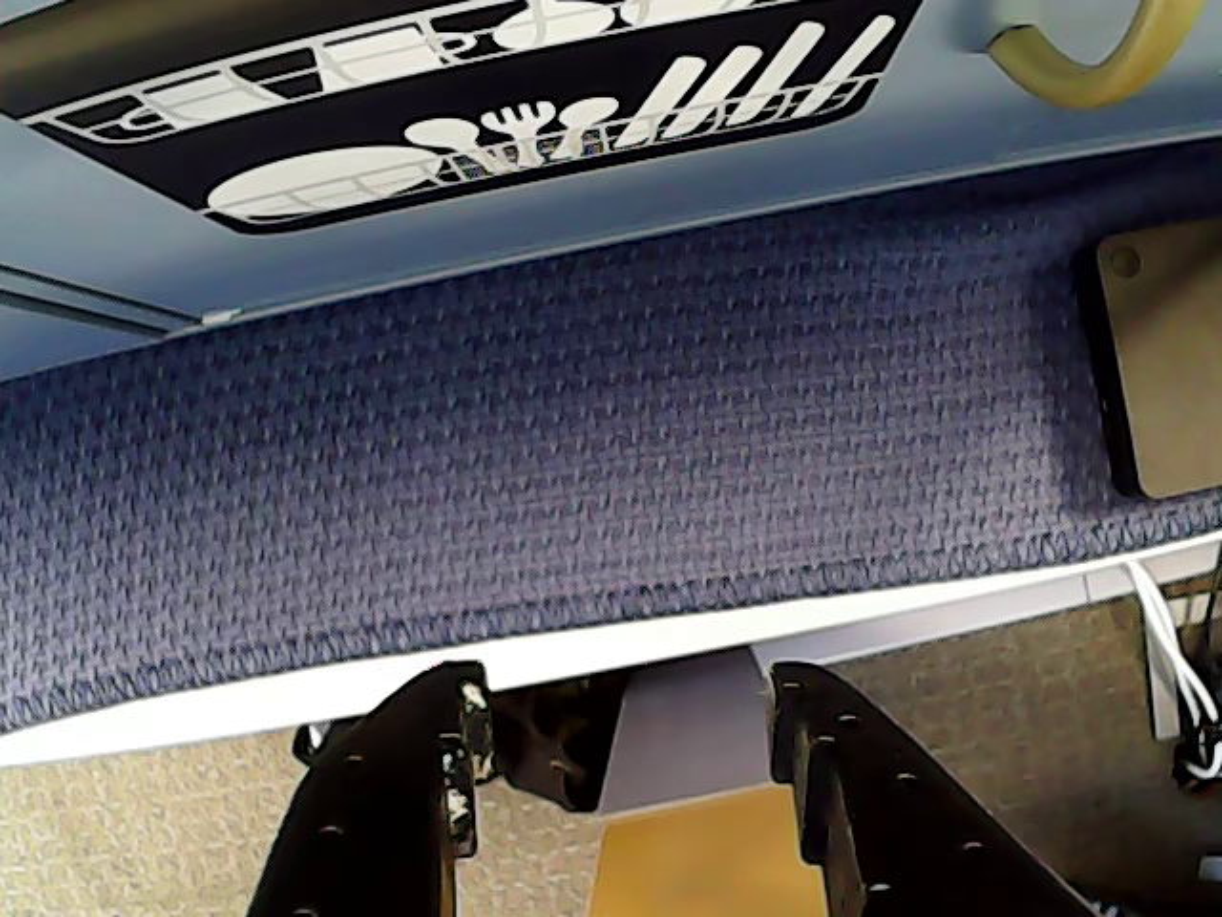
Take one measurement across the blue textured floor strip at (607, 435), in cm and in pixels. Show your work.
Real size: about 8.5 cm
Opposite edges: (579, 255), (637, 617)
Size in the image = sqrt((637 - 579)^2 + (617 - 255)^2) = 367 px
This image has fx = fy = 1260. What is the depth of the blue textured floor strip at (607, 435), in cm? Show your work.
Depth = focal length * real size / size in the image = 1260 * 8.5 / 367 = 29.2 cm
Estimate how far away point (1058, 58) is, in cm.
19.6
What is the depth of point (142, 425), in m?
0.288
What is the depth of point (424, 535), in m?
0.291
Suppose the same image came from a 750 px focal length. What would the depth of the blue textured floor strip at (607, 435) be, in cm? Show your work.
Depth = focal length * real size / size in the image = 750 * 8.5 / 367 = 17.4 cm
